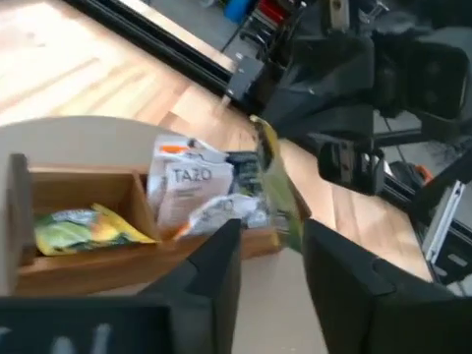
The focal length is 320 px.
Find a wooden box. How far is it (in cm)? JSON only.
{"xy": [48, 188], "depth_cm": 21.8}
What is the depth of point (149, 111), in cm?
40.2
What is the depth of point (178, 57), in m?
0.51
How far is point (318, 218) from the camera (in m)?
0.44
